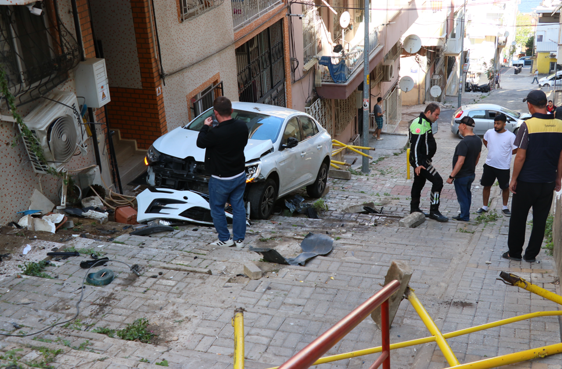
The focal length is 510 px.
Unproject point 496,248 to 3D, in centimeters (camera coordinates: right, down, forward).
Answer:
(271, 80, 641)

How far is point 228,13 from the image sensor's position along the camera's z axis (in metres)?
12.4

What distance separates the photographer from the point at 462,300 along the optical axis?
15.0ft

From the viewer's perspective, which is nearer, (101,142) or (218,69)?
(101,142)

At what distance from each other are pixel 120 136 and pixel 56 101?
3.37 m

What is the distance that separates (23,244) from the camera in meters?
5.78

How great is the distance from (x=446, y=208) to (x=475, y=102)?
32.2 meters

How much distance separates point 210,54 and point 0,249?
282 inches

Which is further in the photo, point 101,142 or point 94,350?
point 101,142

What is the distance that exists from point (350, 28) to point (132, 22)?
15.5 m

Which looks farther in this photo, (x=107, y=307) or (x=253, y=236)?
(x=253, y=236)

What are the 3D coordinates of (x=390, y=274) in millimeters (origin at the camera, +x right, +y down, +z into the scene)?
(779, 642, 3643)

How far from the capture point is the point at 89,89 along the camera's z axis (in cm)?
778

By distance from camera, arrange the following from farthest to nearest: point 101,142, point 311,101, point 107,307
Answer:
point 311,101 → point 101,142 → point 107,307

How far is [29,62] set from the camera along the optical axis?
22.3ft

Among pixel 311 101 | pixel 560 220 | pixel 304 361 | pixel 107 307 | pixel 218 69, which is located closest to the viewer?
pixel 304 361

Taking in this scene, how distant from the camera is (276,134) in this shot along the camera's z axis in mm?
8266

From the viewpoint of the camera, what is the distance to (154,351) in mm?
3793

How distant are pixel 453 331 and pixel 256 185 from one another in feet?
14.4

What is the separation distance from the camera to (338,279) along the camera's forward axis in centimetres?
509

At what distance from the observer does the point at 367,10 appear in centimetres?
1459

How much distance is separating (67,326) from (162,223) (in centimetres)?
304

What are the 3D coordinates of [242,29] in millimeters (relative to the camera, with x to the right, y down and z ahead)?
(-986, -3989, 13133)
